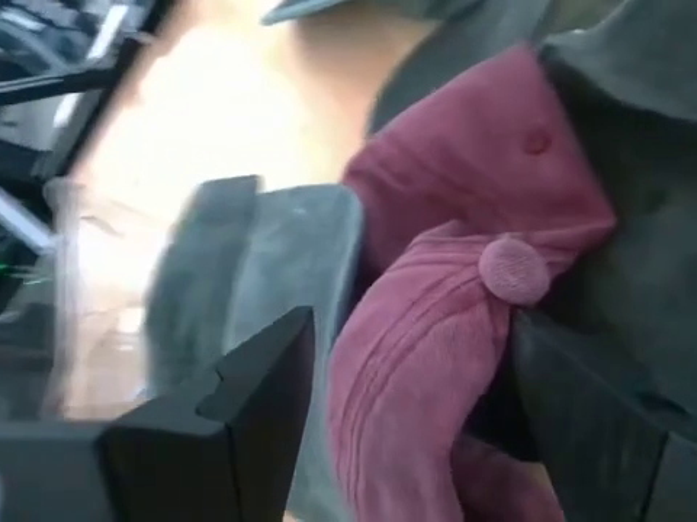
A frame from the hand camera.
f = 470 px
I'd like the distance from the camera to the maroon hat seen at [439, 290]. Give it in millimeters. Depth: 114mm.
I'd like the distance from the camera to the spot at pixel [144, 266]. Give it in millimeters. Depth: 460mm.
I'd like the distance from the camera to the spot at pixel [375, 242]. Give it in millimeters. Depth: 164mm.
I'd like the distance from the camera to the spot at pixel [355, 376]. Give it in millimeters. Depth: 113mm.
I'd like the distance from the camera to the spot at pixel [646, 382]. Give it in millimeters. Depth: 69mm.
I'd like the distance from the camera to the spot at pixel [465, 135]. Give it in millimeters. Depth: 147mm.
